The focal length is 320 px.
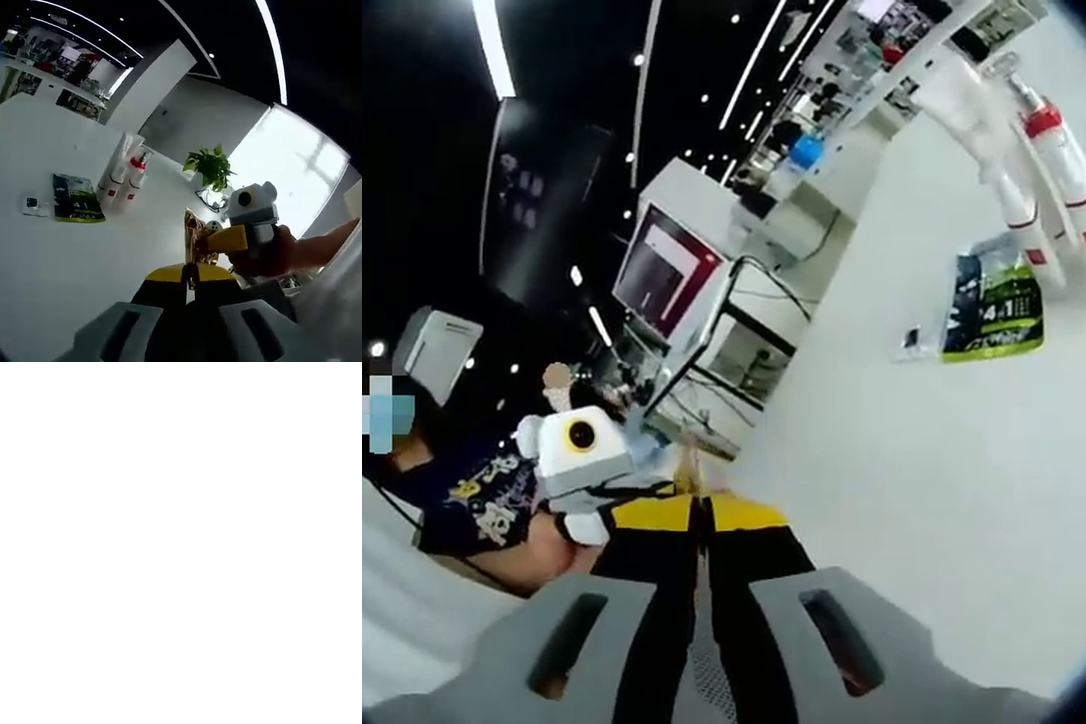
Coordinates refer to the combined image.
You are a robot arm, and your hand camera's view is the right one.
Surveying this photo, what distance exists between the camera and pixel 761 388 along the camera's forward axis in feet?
8.217

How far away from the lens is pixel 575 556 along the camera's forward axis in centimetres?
23.0

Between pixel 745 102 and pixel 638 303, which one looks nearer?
pixel 638 303

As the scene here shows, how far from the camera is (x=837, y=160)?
225.2 cm

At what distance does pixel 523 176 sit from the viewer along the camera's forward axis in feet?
1.804

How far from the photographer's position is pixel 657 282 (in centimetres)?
79.9

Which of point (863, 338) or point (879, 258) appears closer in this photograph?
point (863, 338)

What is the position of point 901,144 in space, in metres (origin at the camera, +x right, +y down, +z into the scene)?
(0.552, -0.651, 0.686)

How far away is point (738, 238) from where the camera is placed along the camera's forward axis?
426.9 cm

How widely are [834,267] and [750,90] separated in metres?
3.885

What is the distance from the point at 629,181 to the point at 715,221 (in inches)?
54.47

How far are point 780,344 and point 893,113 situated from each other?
10.233 ft

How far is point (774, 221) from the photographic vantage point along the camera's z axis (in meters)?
3.484

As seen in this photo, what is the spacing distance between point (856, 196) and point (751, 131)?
2975 millimetres

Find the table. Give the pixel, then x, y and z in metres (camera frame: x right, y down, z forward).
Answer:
(911, 437), at (0.170, 0.069, 0.247)

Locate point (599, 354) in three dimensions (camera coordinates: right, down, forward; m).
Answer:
(-1.839, -0.098, 4.480)

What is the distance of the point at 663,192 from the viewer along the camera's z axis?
165.76 inches

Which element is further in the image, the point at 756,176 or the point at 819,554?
the point at 756,176

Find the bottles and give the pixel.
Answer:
(1065, 169)
